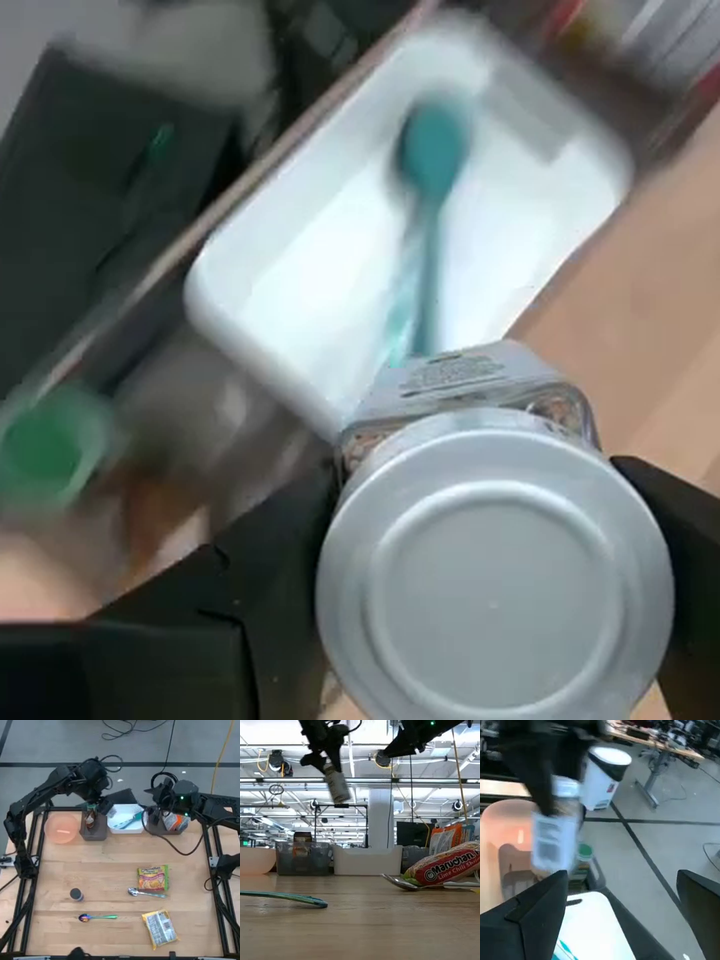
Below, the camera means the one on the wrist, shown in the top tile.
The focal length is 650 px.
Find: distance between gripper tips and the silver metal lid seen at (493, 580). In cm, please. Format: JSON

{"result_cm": 3.6}

